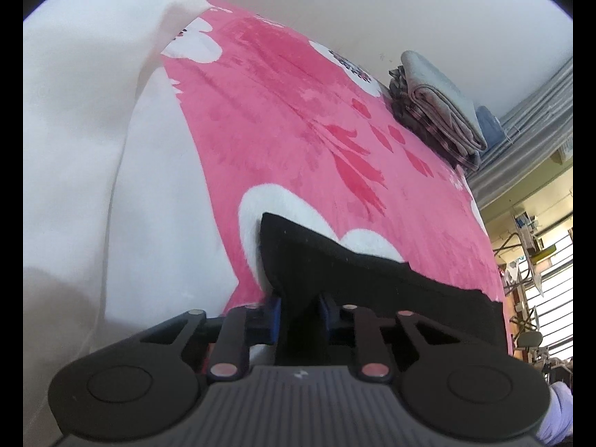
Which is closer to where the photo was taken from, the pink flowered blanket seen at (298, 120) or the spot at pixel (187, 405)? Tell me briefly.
It's the spot at pixel (187, 405).
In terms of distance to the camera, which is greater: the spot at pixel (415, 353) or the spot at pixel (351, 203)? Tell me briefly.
The more distant is the spot at pixel (351, 203).
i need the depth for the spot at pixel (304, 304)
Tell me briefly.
It's about 15.0 centimetres away.
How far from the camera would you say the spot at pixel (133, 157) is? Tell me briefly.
Roughly 9.3 centimetres.
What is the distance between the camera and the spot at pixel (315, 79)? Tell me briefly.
I'd say 36.0 centimetres.
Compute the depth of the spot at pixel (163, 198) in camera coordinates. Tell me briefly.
Around 11.1 centimetres.
